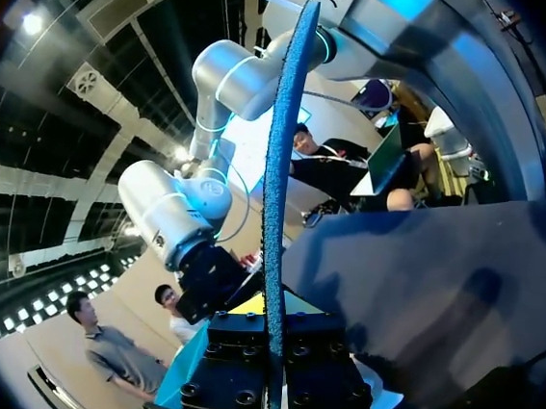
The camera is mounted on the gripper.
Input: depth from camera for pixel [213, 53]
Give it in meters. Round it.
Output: Approx. 0.30 meters.
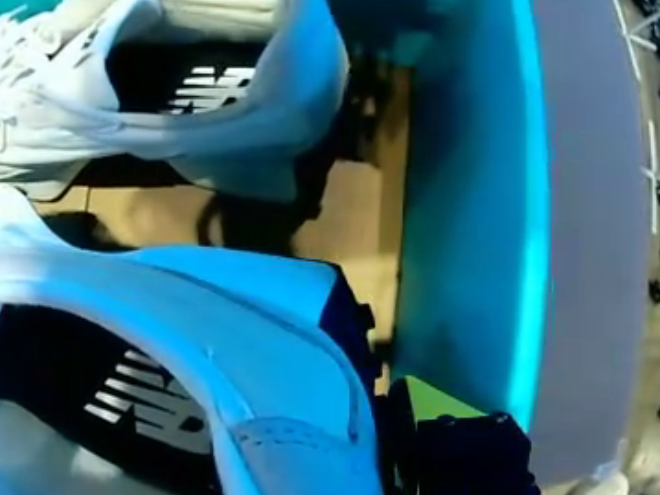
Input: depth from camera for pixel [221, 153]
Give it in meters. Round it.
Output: Approx. 0.17 meters.
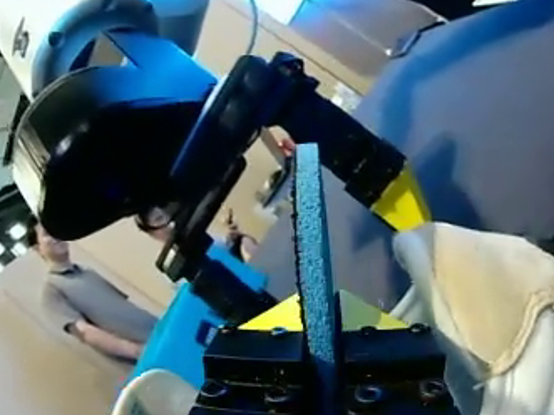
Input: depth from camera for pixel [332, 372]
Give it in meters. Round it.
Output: Approx. 0.08 meters.
